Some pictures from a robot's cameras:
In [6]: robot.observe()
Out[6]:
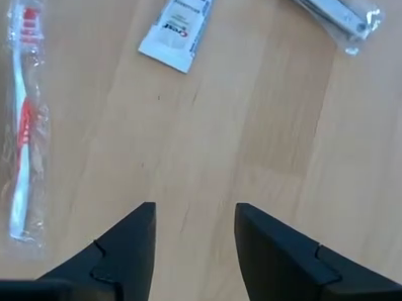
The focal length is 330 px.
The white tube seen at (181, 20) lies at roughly 0.220 m from the camera.
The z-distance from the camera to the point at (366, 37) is 0.235 m.
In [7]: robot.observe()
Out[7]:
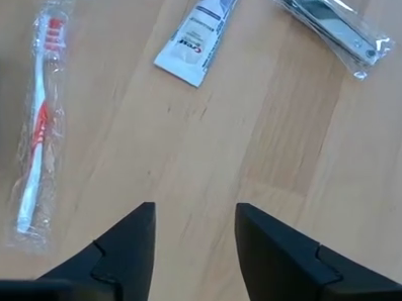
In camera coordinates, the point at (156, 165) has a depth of 0.224 m.
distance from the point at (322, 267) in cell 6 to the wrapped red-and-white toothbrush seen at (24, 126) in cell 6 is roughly 0.206 m
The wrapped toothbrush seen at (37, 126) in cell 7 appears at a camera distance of 0.221 m.
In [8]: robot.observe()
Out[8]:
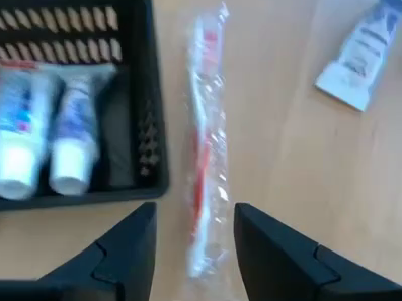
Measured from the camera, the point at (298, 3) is 0.255 m away.
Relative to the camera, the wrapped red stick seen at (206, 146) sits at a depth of 0.202 m.
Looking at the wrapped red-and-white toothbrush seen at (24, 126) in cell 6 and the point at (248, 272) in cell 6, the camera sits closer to the point at (248, 272) in cell 6.
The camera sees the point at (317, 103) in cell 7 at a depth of 0.235 m.
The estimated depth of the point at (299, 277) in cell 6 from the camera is 0.067 m.
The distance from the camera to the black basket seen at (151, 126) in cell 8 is 0.160 m.
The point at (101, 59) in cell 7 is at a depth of 0.238 m.
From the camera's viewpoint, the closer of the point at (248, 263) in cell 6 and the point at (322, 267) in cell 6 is the point at (322, 267) in cell 6.
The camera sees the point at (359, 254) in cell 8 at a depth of 0.203 m.
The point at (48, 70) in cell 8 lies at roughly 0.189 m from the camera.
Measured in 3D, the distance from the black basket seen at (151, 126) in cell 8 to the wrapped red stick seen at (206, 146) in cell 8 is 0.051 m.
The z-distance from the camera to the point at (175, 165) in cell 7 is 0.224 m.
